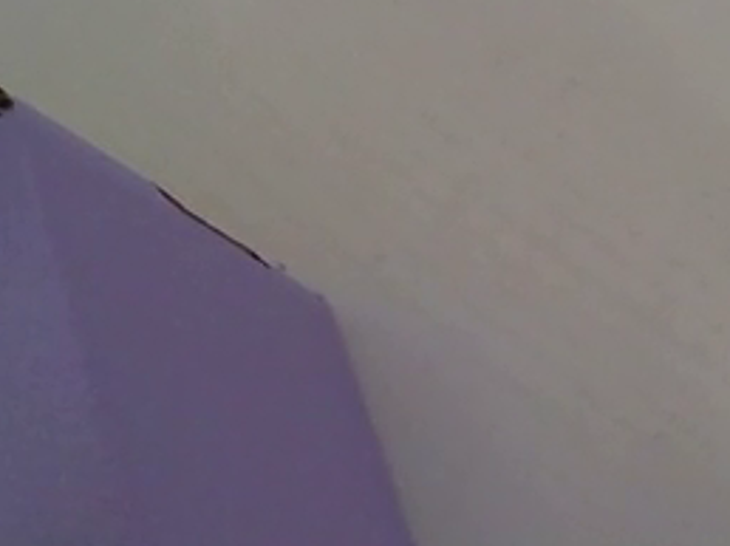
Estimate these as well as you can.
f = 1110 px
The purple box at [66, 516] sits 101 millimeters from the camera.
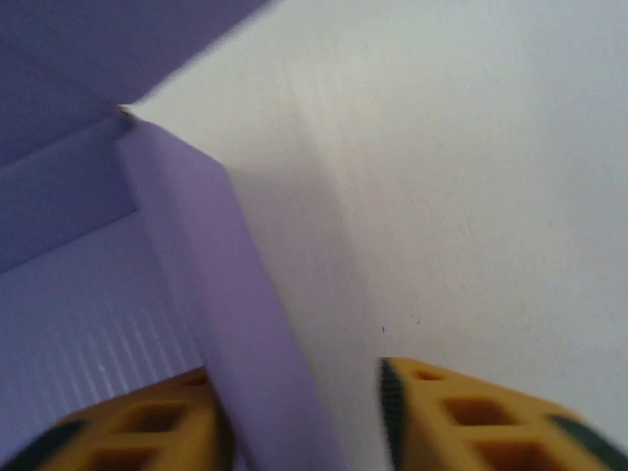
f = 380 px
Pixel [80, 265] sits 105 millimeters from the camera.
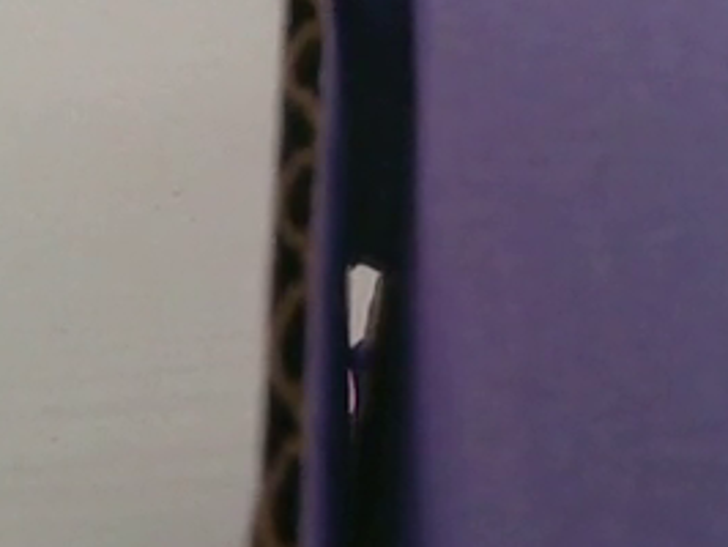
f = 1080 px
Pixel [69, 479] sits 160 millimeters from the camera.
